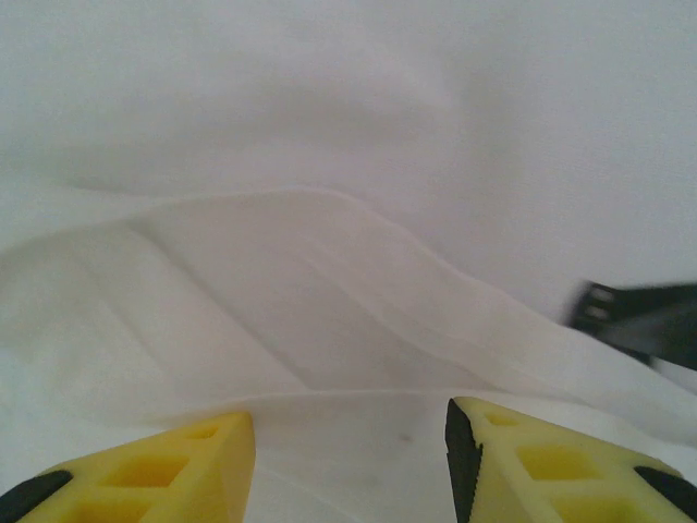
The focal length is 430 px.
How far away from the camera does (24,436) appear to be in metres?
0.123

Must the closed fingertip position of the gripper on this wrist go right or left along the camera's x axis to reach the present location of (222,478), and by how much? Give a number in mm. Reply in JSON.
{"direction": "left", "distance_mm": 22}

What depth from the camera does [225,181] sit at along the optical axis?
10.3 centimetres

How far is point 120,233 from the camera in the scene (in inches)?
4.24

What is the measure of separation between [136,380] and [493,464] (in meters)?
0.094

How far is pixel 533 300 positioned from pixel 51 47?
12.9cm

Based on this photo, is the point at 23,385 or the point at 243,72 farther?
the point at 23,385

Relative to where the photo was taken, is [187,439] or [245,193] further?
[245,193]

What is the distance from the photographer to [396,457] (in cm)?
11.3

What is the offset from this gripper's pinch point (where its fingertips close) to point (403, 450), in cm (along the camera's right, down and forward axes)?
(1.5, 1.5, 1.9)

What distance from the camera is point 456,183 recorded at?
9.8 centimetres

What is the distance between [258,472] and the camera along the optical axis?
4.65 inches

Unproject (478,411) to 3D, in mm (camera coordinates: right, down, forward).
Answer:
(26, 29, 83)

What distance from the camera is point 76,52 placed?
100 millimetres

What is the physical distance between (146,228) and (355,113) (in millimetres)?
59

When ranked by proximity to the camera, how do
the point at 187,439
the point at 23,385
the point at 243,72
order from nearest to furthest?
the point at 187,439, the point at 243,72, the point at 23,385

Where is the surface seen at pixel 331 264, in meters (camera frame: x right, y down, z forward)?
(-0.003, 0.000, 0.105)

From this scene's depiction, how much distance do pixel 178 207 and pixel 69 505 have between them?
0.066m

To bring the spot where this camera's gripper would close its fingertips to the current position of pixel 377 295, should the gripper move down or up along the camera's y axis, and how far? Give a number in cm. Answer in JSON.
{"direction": "up", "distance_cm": 2.7}

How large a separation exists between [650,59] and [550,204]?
0.035 metres

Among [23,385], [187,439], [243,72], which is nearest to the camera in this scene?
[187,439]

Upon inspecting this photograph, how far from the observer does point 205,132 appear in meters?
0.101

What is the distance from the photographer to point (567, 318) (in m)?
0.102

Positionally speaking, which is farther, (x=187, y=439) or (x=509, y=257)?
(x=509, y=257)

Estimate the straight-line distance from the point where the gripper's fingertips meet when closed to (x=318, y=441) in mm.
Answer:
26

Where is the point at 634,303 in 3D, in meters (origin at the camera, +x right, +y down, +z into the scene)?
(0.069, 0.010, 0.100)

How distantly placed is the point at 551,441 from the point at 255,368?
2.79 inches
